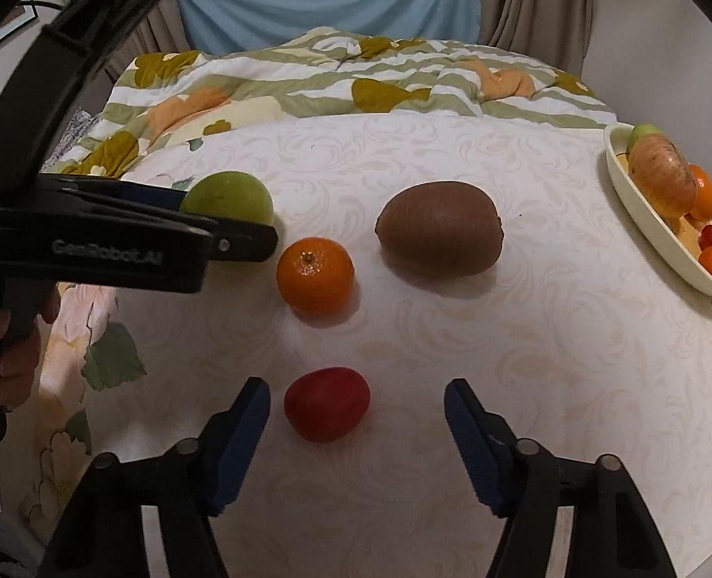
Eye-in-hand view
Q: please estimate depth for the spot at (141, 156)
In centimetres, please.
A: 63.6cm
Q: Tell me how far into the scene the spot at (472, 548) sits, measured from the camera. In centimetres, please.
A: 9.3cm
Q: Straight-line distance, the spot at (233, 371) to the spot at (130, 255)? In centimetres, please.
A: 8.9cm
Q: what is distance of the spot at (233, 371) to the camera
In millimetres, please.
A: 146mm
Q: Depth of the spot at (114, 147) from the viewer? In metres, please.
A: 0.610m
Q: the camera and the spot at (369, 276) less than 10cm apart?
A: nope
